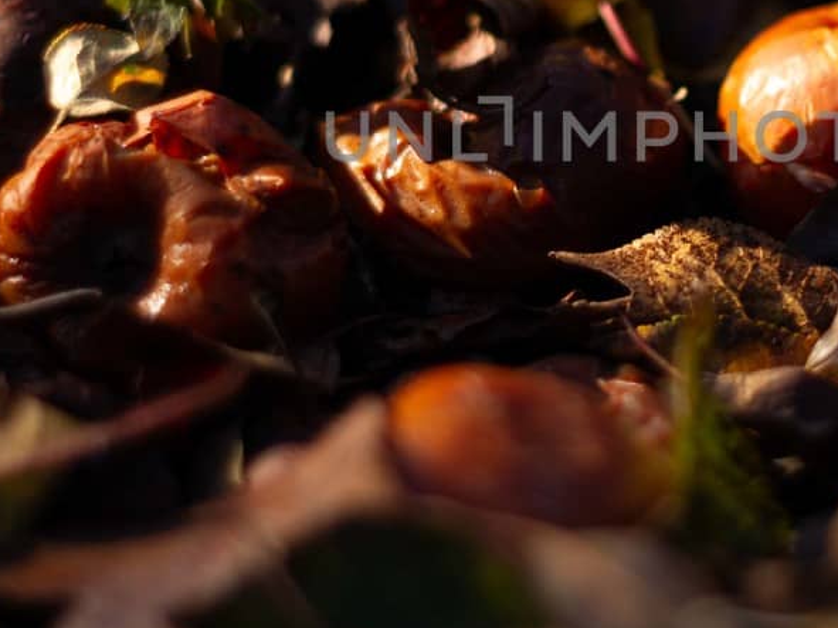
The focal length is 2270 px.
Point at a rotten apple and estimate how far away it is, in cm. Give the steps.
Position in the image: (511, 167)
Edge pixels: (343, 200), (688, 136)
Span in the image = sqrt((688 - 343)^2 + (200 - 136)^2) = 351 px
Physical span: about 4.8 cm
Depth = focal length * physical span / span in the image = 2270 * 4.8 / 351 = 31.0 cm
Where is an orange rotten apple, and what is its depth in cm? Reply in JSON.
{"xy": [173, 224], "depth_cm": 28.5}
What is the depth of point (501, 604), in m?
0.227
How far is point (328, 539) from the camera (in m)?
0.230
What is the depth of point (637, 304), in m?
0.292
